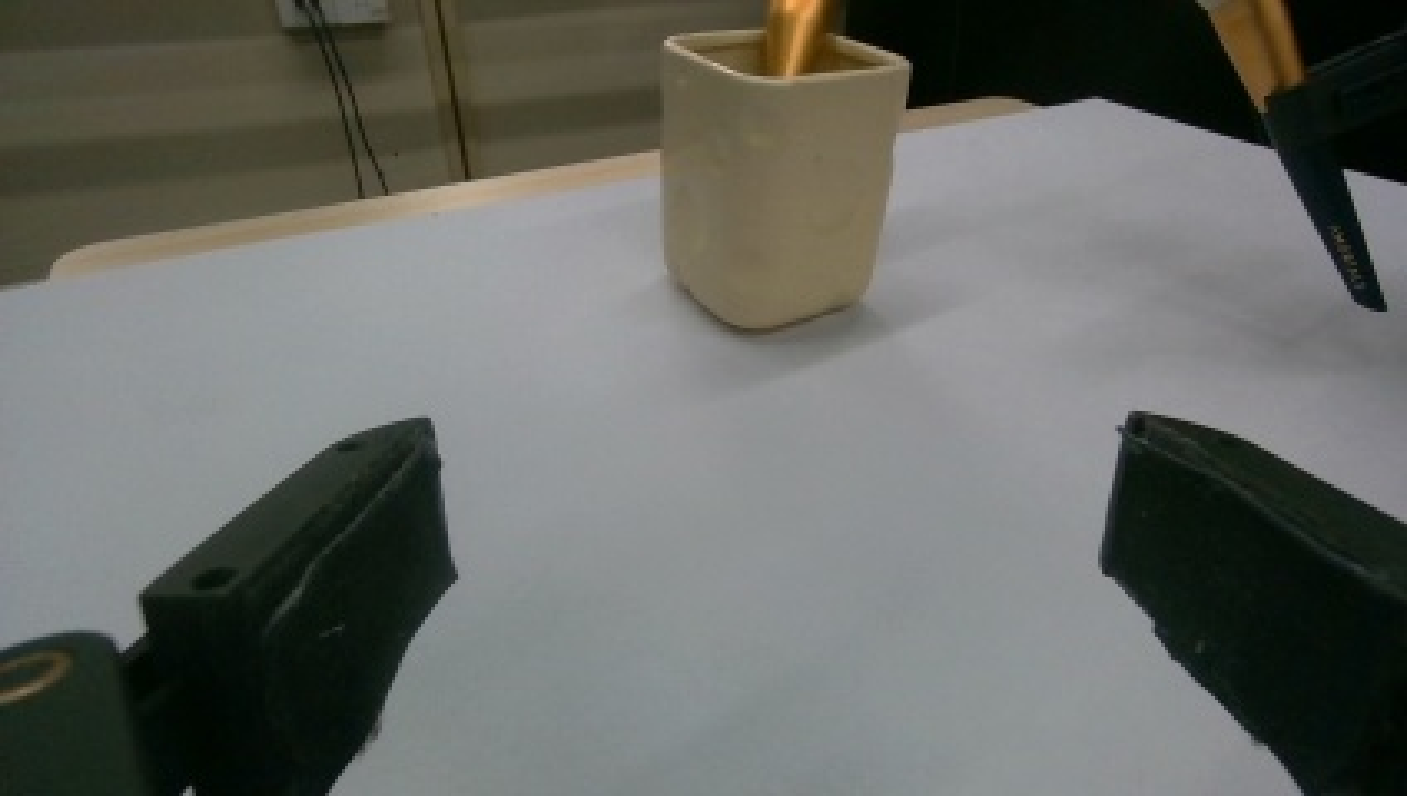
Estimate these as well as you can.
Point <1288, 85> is 4.2 inches above the tabletop.
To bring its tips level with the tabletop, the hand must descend 3.8 inches.
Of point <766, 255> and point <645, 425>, point <645, 425> is lower.
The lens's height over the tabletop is 6.8 inches.
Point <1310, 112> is 3.9 inches above the tabletop.
